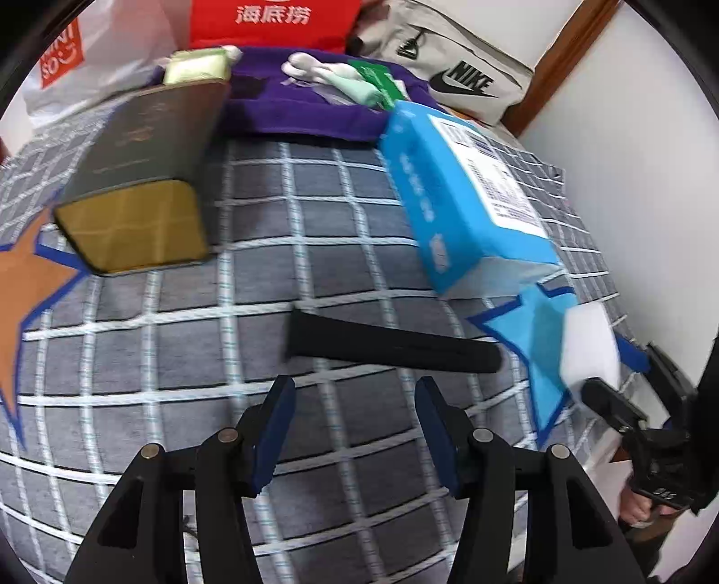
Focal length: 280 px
estimated depth of point 359,331 (cm) ... 14
range point 408,280 to the checked bedspread at 179,337 (cm) ... 13
point 275,95 vs point 210,321 closest ... point 210,321
